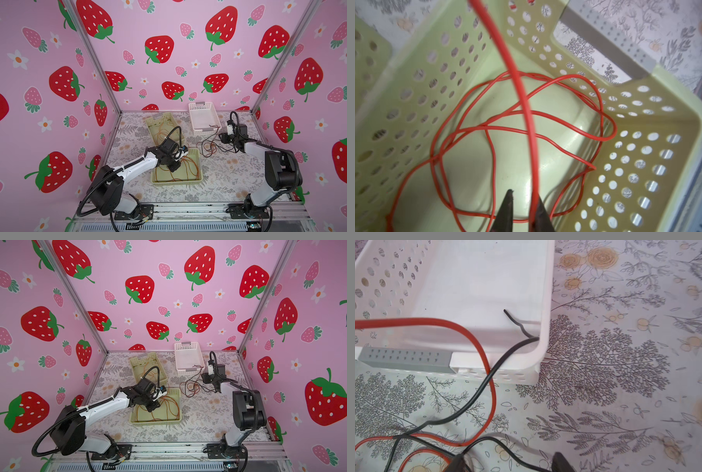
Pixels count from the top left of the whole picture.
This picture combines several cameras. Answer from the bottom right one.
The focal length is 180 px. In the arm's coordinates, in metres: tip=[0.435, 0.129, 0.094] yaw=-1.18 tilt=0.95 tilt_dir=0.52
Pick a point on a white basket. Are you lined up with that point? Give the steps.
White basket: pixel (549, 291)
Spot straight below the gripper: (521, 461)
Error right in the picture ≈ 0.033 m
Error up in the picture ≈ 0.101 m
Picture right, in the arm's axes = (cos(yaw), sin(yaw)) = (cos(-1.18), sin(-1.18)) = (0.381, -0.925)
Picture up, in the arm's axes = (-sin(yaw), cos(yaw)) = (0.925, 0.381)
Move = error right × picture right + error up × picture up = 0.033 × (0.381, -0.925) + 0.101 × (0.925, 0.381) = (0.106, 0.008) m
Goal = tip + move = (0.435, 0.129) + (0.106, 0.008) = (0.541, 0.137) m
Length of the move = √(0.106² + 0.008²) = 0.106 m
Lined up (within 0.02 m)? 0.106 ≥ 0.02, so no
